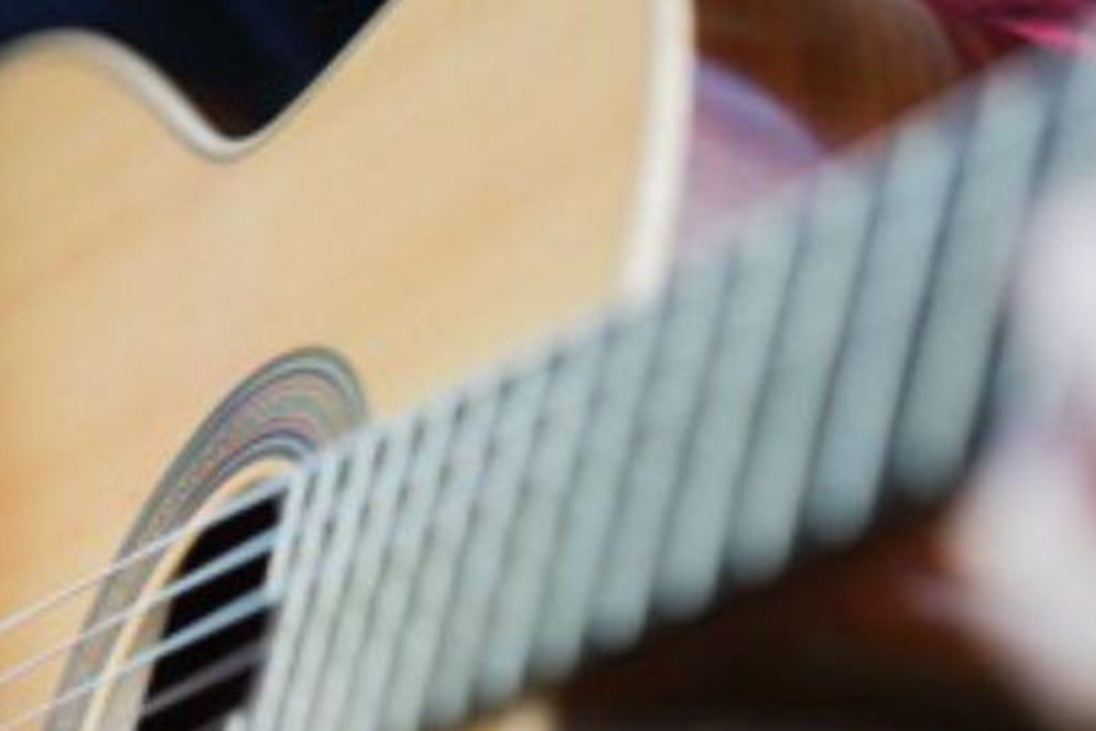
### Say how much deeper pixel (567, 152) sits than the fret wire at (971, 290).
approximately 9.1 cm

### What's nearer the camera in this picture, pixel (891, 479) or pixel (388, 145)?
pixel (891, 479)

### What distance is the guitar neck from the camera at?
approximately 59.8 cm

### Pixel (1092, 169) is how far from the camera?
approximately 55.9 cm

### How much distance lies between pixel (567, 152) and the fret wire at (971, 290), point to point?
approximately 10.6 cm

